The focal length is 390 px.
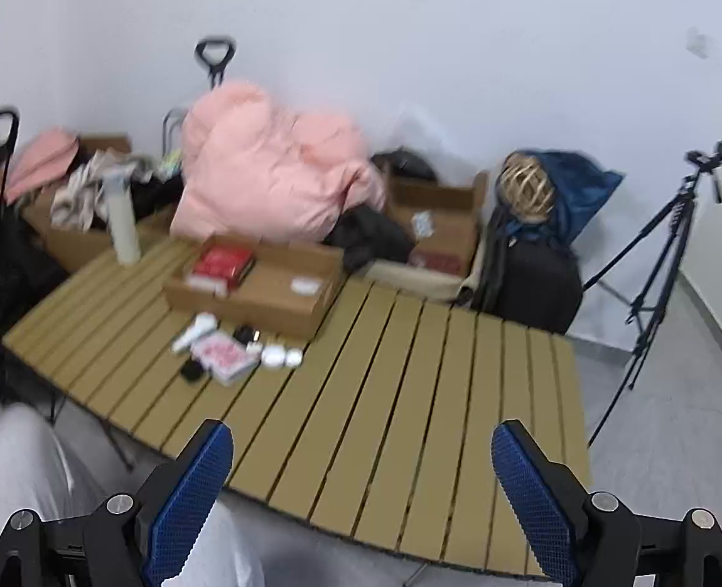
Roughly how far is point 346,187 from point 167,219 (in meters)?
0.557

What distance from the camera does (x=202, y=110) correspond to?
928 mm

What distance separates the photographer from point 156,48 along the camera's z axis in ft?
3.754

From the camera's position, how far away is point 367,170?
2.796 ft

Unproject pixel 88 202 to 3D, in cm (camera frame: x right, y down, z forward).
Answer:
(-83.8, -29.5, 95.4)

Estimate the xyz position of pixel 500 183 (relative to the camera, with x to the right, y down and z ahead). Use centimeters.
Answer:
(41.3, -33.1, 106.7)

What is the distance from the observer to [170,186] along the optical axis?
40.47 inches

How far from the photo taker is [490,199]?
110.7 cm

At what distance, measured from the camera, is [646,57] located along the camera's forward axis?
2.586ft

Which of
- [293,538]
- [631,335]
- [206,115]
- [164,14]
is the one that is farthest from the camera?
[631,335]

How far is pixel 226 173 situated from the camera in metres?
0.813

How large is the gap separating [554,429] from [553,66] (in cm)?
101.5

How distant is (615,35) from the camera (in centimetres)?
79.0

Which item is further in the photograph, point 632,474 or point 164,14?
point 164,14

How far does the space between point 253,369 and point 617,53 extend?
4.323ft

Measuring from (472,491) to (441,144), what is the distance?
100.7 centimetres

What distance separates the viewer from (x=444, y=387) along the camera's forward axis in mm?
622

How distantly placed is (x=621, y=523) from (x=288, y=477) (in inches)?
18.78

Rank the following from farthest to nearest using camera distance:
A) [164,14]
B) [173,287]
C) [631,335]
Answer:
1. [631,335]
2. [164,14]
3. [173,287]

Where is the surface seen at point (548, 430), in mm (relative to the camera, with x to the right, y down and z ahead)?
(314, 225, 561)

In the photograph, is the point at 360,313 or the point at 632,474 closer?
the point at 360,313

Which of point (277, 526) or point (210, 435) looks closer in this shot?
point (210, 435)

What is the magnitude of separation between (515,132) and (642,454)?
3.948 ft
